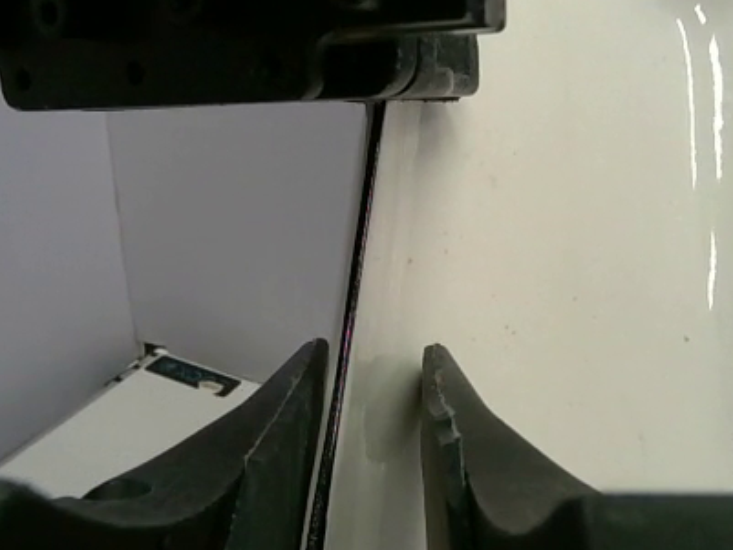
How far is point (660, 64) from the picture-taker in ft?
0.764

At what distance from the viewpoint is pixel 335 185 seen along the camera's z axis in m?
0.687

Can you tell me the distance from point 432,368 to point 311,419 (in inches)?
0.92

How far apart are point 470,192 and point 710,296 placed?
0.091m

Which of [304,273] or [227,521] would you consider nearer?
[227,521]

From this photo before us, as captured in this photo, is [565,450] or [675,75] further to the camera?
[675,75]

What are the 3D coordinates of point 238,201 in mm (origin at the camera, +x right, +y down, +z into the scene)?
(-130, -74, 739)

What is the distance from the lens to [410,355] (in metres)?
0.151

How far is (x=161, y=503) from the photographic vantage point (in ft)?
0.229

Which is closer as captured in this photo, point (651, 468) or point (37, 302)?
point (651, 468)

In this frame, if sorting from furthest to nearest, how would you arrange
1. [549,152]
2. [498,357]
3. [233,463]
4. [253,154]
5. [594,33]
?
[253,154], [594,33], [549,152], [498,357], [233,463]

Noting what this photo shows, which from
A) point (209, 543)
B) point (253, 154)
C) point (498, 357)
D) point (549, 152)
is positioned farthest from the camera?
point (253, 154)

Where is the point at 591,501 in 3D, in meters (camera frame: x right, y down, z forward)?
(0.011, 0.011, 0.034)

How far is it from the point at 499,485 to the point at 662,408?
5.27 inches

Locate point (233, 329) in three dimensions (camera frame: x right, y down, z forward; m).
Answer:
(-0.149, 0.062, 0.814)

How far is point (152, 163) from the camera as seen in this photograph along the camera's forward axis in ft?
2.501

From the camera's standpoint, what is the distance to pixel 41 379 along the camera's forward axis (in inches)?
29.96

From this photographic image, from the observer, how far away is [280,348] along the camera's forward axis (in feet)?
2.612

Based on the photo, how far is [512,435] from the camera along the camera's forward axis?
9.5 cm

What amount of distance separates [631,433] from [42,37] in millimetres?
162

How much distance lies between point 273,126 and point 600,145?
51.3cm

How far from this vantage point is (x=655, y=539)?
0.031m

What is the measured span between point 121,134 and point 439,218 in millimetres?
668
